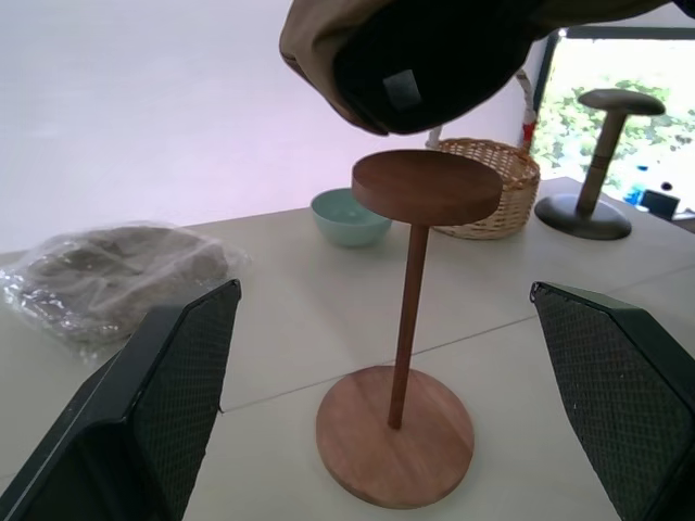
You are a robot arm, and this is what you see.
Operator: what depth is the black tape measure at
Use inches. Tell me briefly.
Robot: The camera can't see the black tape measure from here.
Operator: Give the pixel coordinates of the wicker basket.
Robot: (520,193)
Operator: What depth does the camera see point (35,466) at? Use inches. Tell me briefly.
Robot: The distance between the lens and point (35,466) is 2.1 inches.
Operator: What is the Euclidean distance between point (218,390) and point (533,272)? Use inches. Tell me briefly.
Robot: The actual distance between point (218,390) and point (533,272) is close to 23.3 inches.
